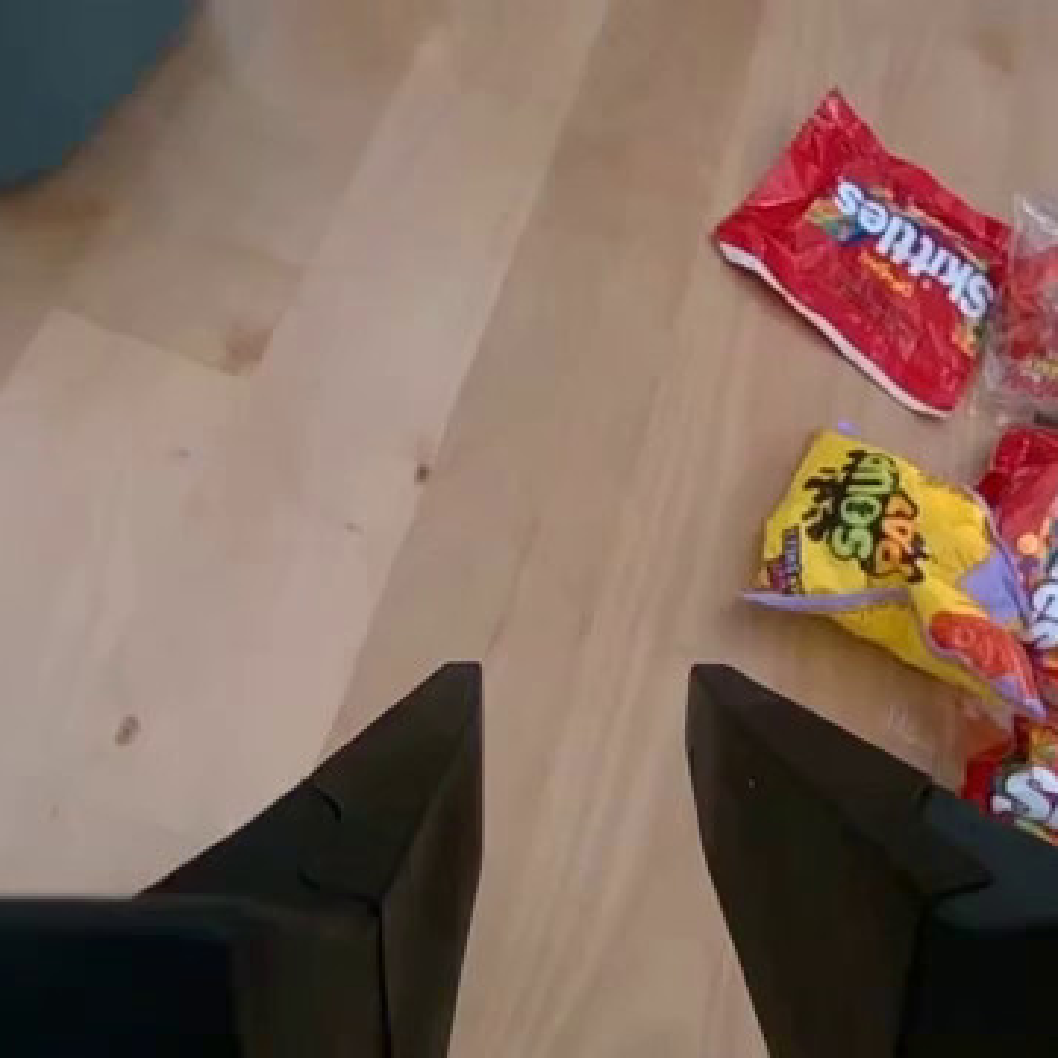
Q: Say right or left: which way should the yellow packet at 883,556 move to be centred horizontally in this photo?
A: Left.
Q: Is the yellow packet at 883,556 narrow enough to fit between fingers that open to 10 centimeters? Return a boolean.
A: True
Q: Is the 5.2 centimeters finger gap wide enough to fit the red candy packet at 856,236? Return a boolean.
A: False
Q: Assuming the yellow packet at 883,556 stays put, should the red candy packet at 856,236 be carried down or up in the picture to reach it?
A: Down.
